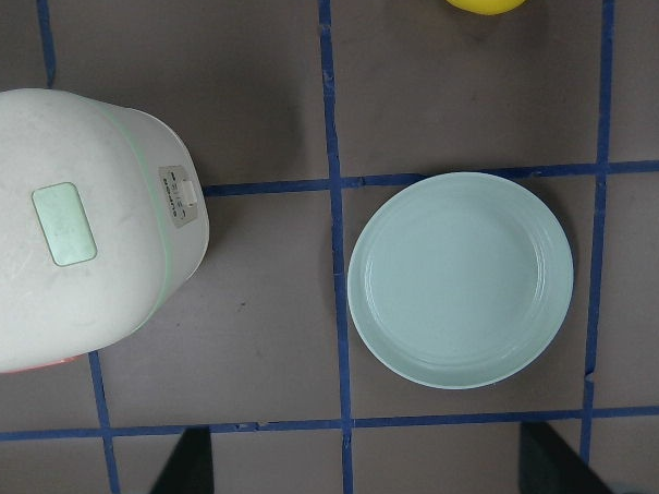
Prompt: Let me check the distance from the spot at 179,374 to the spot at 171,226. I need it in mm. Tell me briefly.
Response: approx 225 mm

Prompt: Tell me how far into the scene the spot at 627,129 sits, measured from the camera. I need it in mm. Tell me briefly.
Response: Looks like 444 mm.

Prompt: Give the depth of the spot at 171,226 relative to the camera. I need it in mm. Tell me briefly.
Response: Depth: 333 mm.

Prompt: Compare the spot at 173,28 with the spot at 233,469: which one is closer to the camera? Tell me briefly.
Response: The spot at 173,28 is closer to the camera.

